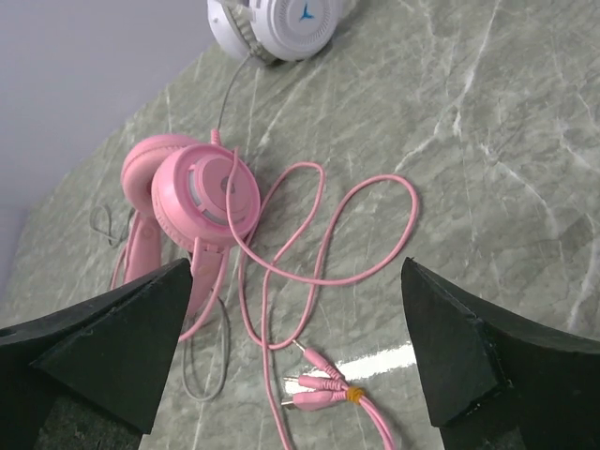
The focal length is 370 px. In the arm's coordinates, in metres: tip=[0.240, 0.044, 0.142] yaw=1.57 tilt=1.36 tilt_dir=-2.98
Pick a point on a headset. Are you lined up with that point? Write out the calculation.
Headset: pixel (263, 30)
Spot straight below the gripper: (423, 319)
Gap right in the picture ≈ -0.101 m
Gap up in the picture ≈ 0.289 m
Picture right, in the arm's axes = (cos(yaw), sin(yaw)) = (cos(1.57), sin(1.57)) = (0.001, 1.000)
Picture up, in the arm's axes = (-sin(yaw), cos(yaw)) = (-1.000, 0.001)
Move = gap right × picture right + gap up × picture up = -0.101 × (0.001, 1.000) + 0.289 × (-1.000, 0.001) = (-0.289, -0.101) m
New position = tip + move = (0.240, 0.044) + (-0.289, -0.101) = (-0.049, -0.057) m
Length of the move = √((-0.289)² + (-0.101)²) = 0.306 m
Lined up (within 0.02 m)? 0.306 ≥ 0.02, so no
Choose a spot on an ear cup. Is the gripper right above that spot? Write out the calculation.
Ear cup: pixel (144, 158)
Spot straight below the gripper: (423, 319)
Gap right in the picture ≈ -0.225 m
Gap up in the picture ≈ 0.166 m
Picture right, in the arm's axes = (cos(yaw), sin(yaw)) = (cos(1.57), sin(1.57)) = (0.001, 1.000)
Picture up, in the arm's axes = (-sin(yaw), cos(yaw)) = (-1.000, 0.001)
Move = gap right × picture right + gap up × picture up = -0.225 × (0.001, 1.000) + 0.166 × (-1.000, 0.001) = (-0.166, -0.225) m
New position = tip + move = (0.240, 0.044) + (-0.166, -0.225) = (0.074, -0.181) m
Length of the move = √((-0.166)² + (-0.225)²) = 0.280 m
Lined up (within 0.02 m)? 0.280 ≥ 0.02, so no
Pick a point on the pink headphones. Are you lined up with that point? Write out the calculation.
Pink headphones: pixel (173, 173)
Spot straight below the gripper: (423, 319)
Gap right in the picture ≈ -0.164 m
Gap up in the picture ≈ 0.124 m
Picture right, in the arm's axes = (cos(yaw), sin(yaw)) = (cos(1.57), sin(1.57)) = (0.001, 1.000)
Picture up, in the arm's axes = (-sin(yaw), cos(yaw)) = (-1.000, 0.001)
Move = gap right × picture right + gap up × picture up = -0.164 × (0.001, 1.000) + 0.124 × (-1.000, 0.001) = (-0.124, -0.164) m
New position = tip + move = (0.240, 0.044) + (-0.124, -0.164) = (0.116, -0.120) m
Length of the move = √((-0.124)² + (-0.164)²) = 0.206 m
Lined up (within 0.02 m)? 0.206 ≥ 0.02, so no
